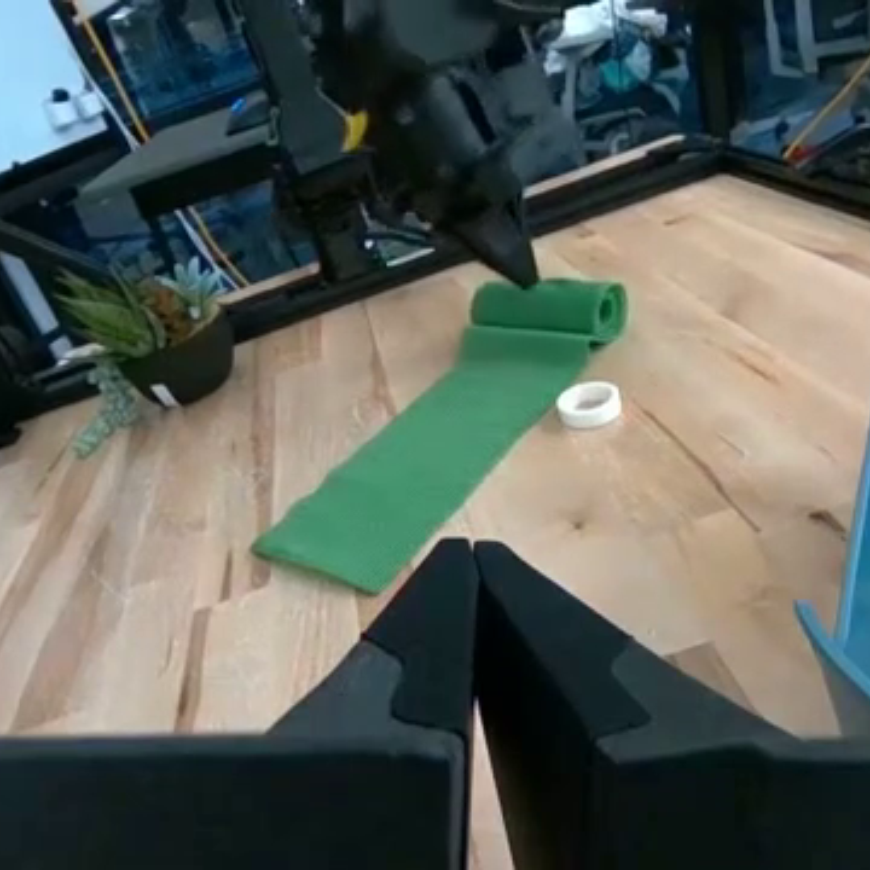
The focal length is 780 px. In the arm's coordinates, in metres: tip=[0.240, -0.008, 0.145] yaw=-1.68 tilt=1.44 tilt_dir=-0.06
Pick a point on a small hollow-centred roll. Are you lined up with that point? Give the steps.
Small hollow-centred roll: at (588, 402)
Where the gripper would land if it went straight down: below the picture
Offset right in the picture ~ 0.054 m
Offset up in the picture ~ 0.321 m
Picture right, in the arm's axes = (cos(yaw), sin(yaw)) = (cos(-1.68), sin(-1.68)) = (-0.109, -0.994)
Picture up, in the arm's axes = (-sin(yaw), cos(yaw)) = (0.994, -0.109)
Move = offset right * picture right + offset up * picture up = 0.054 * (-0.109, -0.994) + 0.321 * (0.994, -0.109) = (0.313, -0.089) m
New position = tip + move = (0.240, -0.008) + (0.313, -0.089) = (0.553, -0.097) m
Distance to move = sqrt(0.313**2 + (-0.089)**2) = 0.325 m
Lined up (within 0.02 m)? 0.325 >= 0.02, so no
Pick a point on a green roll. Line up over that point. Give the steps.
Green roll: at (351, 532)
Where the gripper would land if it went straight down: below the picture
Offset right in the picture ~ -0.087 m
Offset up in the picture ~ 0.255 m
Picture right, in the arm's axes = (cos(yaw), sin(yaw)) = (cos(-1.68), sin(-1.68)) = (-0.109, -0.994)
Picture up, in the arm's axes = (-sin(yaw), cos(yaw)) = (0.994, -0.109)
Move = offset right * picture right + offset up * picture up = -0.087 * (-0.109, -0.994) + 0.255 * (0.994, -0.109) = (0.263, 0.059) m
New position = tip + move = (0.240, -0.008) + (0.263, 0.059) = (0.503, 0.051) m
Distance to move = sqrt(0.263**2 + 0.059**2) = 0.270 m
Lined up to begin with (within 0.02 m)? 0.270 >= 0.02, so no
